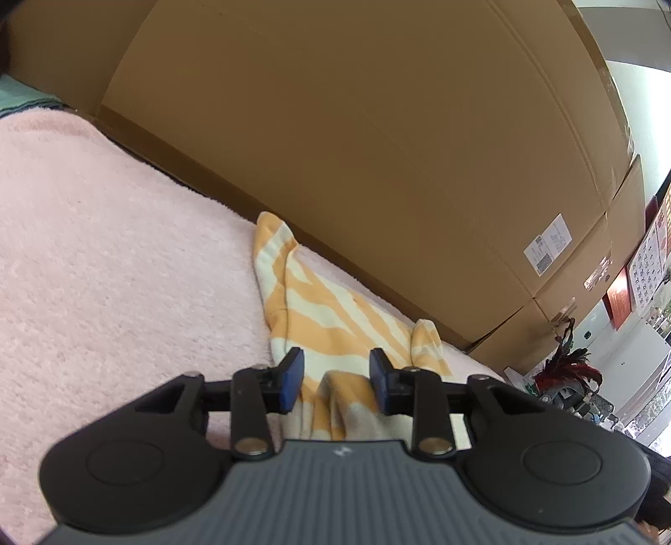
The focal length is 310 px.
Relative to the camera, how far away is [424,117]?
292 millimetres

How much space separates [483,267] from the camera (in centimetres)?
42.5

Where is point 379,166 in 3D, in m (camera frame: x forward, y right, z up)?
(0.319, 0.037, 0.121)

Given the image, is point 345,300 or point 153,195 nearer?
point 153,195

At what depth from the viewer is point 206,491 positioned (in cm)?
4.6

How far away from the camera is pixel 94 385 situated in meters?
0.093

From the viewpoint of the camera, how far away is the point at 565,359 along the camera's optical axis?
559mm

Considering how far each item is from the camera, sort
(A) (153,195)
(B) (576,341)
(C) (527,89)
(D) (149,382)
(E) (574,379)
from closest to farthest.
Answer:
(D) (149,382)
(A) (153,195)
(C) (527,89)
(E) (574,379)
(B) (576,341)

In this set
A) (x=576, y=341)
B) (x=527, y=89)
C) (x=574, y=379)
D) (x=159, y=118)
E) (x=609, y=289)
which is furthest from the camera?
(x=576, y=341)

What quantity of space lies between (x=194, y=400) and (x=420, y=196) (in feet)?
1.071

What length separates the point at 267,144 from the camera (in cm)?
28.6

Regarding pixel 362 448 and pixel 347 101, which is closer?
pixel 362 448

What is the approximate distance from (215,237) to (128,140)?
0.542 feet

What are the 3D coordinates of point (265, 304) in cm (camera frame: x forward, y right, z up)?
(22.0, -5.8, -1.8)

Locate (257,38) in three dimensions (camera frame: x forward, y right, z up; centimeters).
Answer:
(21.9, -8.2, 22.5)

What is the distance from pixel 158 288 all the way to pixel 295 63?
233 mm

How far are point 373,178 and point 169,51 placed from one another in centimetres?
26.0

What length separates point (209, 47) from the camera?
21.4 centimetres

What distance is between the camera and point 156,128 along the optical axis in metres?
0.251

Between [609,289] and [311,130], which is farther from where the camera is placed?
[609,289]

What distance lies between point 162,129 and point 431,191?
30.6cm

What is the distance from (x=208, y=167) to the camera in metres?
0.290

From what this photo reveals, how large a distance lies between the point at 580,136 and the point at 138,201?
0.539 m
